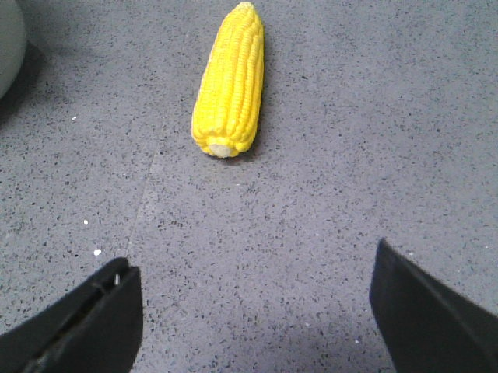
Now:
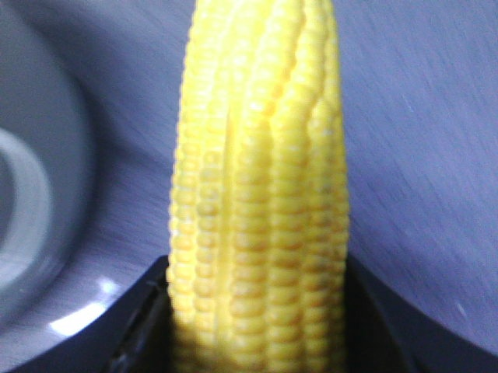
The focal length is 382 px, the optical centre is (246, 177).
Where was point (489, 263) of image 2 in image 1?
[319, 55]
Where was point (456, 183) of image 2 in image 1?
[287, 22]
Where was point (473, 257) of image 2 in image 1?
[308, 55]
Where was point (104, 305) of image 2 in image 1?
[47, 133]
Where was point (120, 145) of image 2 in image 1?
[48, 46]
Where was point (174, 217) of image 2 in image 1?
moved
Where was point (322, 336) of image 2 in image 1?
moved
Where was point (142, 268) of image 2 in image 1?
[74, 107]
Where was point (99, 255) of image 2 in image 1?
[39, 106]
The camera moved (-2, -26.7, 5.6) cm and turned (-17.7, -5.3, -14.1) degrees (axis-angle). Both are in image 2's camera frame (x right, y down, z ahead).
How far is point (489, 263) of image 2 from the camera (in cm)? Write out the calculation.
Match in image 1: (319, 55)
Lens distortion: small
With the camera's turn undone = (319, 55) rotated by (17.7, 5.3, 14.1) degrees = (421, -67)
Parallax in y = -67 - 263 = -330 px
Pixels from centre = -67 - 177 = -244 px
Depth = (focal length * move down - pixels from centre * move ahead) / parallax = (382 * (-26.7) - (-244) * 5.6) / (-330) = (-10199.4 - (-1366.4)) / (-330) = -8833 / (-330) = 26.8 cm
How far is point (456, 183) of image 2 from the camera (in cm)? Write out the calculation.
Match in image 1: (287, 22)
Lens distortion: small
With the camera's turn undone = (287, 22) rotated by (17.7, 5.3, 14.1) degrees = (397, -121)
Parallax in y = -121 - 183 = -304 px
Pixels from centre = -121 - 177 = -298 px
Depth = (focal length * move down - pixels from centre * move ahead) / parallax = (382 * (-26.7) - (-298) * 5.6) / (-304) = (-10199.4 - (-1668.8)) / (-304) = -8530.6 / (-304) = 28.1 cm
